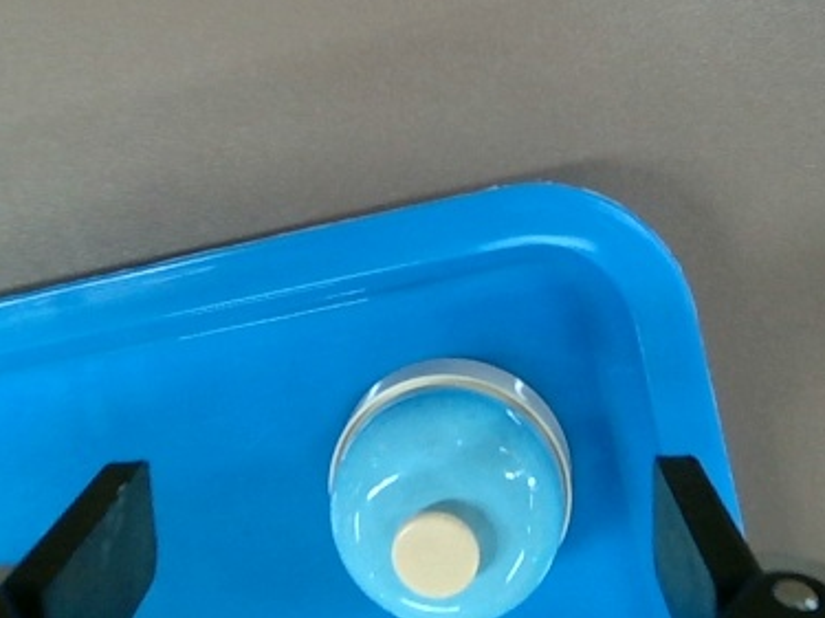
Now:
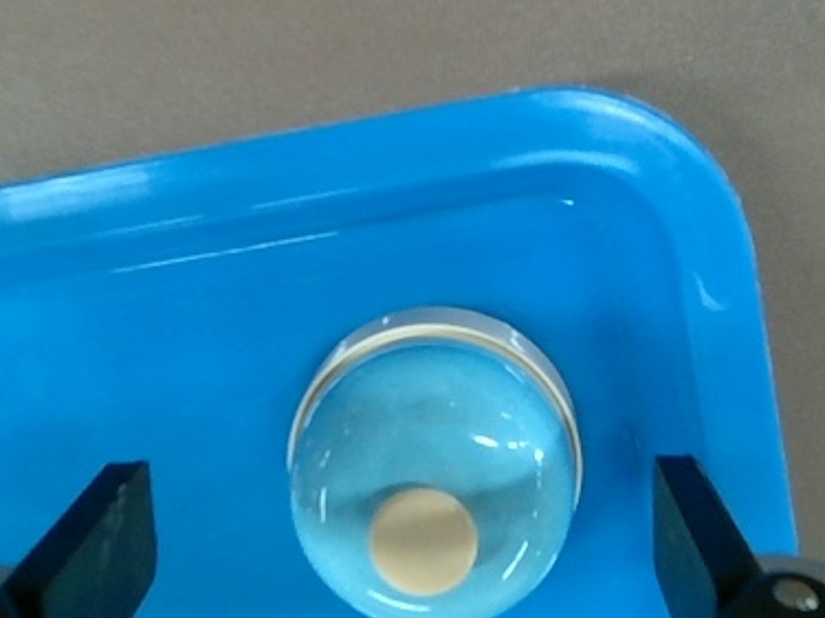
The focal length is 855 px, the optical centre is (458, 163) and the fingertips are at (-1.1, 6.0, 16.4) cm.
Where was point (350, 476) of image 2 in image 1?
[378, 501]
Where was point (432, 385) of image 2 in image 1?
[442, 426]
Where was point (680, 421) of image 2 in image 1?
[646, 447]
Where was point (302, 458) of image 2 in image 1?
[340, 487]
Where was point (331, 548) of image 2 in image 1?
[365, 563]
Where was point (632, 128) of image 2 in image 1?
[591, 216]
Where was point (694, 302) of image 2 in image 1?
[648, 352]
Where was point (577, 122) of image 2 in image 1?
[546, 212]
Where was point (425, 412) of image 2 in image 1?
[437, 448]
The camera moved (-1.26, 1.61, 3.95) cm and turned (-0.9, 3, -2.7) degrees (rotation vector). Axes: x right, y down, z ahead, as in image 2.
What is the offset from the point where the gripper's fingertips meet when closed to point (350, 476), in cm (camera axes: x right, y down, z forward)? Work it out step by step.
Same point in image 1: (378, 501)
Lens distortion: small
With the camera's turn undone = (378, 501) rotated by (0.9, -3, 2.7) degrees = (318, 483)
Shift in x = 318 - 350 = -32 px
Pixels from centre = 318 - 458 = -140 px
Depth = (focal length * move right - pixels from centre * move ahead) / shift = (855 * (-1.26) - (-140) * 3.95) / (-32) = (-1077.3 - (-553)) / (-32) = -524.3 / (-32) = 16.4 cm
Right of the camera = (x - centre x) * depth / focal length = (350 - 458) * 16.4 / 855 = -2.1 cm
Down from the camera = (y - centre y) * depth / focal length = (476 - 163) * 16.4 / 855 = 6.0 cm
From the fingertips = (right, down, depth) - fingertips = (-2.1, 6.0, 16.4) - (-1.1, 6.0, 16.4) = (-1.0, 0.0, 0.0) cm
Would the fingertips close on that exact spot? yes
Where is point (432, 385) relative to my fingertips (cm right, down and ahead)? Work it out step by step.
Same point in image 1: (442, 426)
Lens distortion: small
With the camera's turn undone = (442, 426) rotated by (0.9, -3, 2.7) degrees = (385, 410)
Shift in x = 385 - 432 = -47 px
Pixels from centre = 385 - 458 = -73 px
Depth = (focal length * move right - pixels from centre * move ahead) / shift = (855 * (-1.26) - (-73) * 3.95) / (-47) = (-1077.3 - (-288.35)) / (-47) = -788.95 / (-47) = 16.8 cm
Right of the camera = (x - centre x) * depth / focal length = (432 - 458) * 16.8 / 855 = -0.5 cm
Down from the camera = (y - centre y) * depth / focal length = (385 - 163) * 16.8 / 855 = 4.4 cm
From the fingertips = (right, down, depth) - fingertips = (-0.5, 4.4, 16.8) - (-1.1, 6.0, 16.4) = (0.6, -1.6, 0.4) cm
Would the fingertips close on that exact spot? maybe
